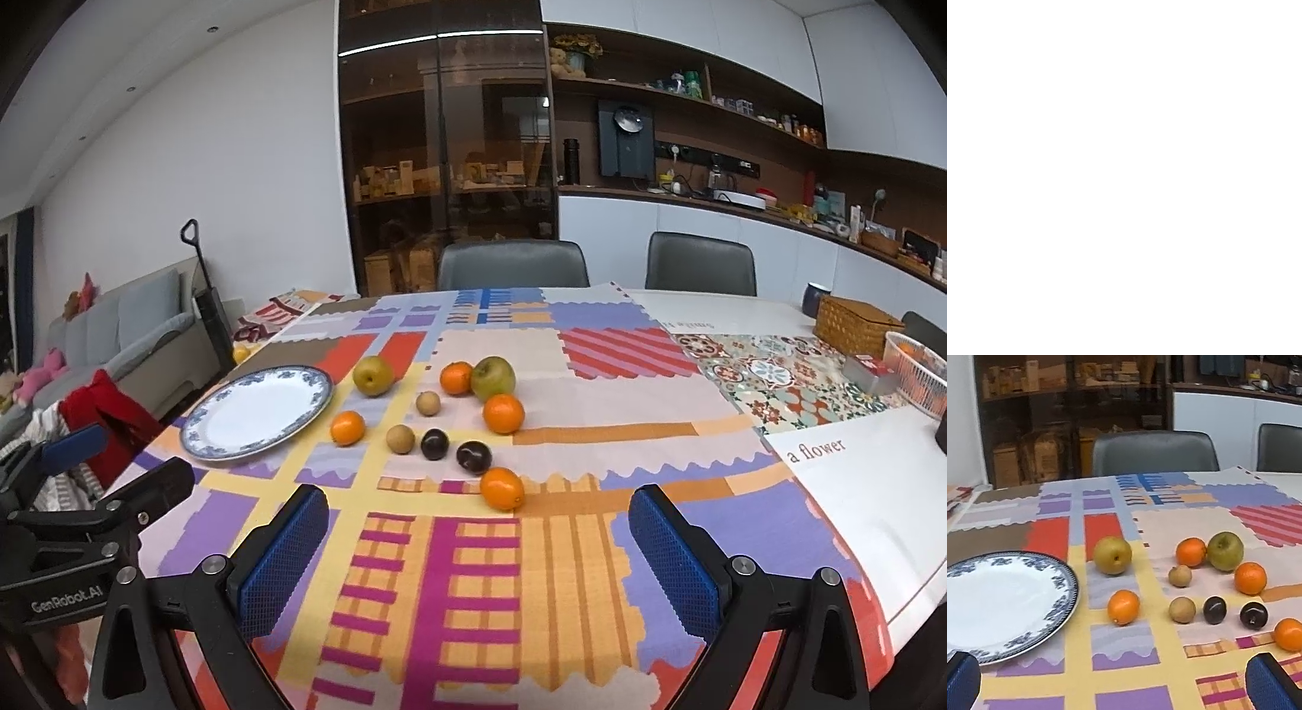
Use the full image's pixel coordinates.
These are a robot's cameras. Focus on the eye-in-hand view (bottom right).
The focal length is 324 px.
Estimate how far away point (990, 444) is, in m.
1.347
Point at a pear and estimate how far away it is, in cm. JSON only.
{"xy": [1112, 555], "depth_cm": 39.1}
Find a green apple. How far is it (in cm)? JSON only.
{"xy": [1226, 550], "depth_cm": 38.5}
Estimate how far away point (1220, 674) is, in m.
0.264
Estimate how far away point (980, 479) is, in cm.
167.5
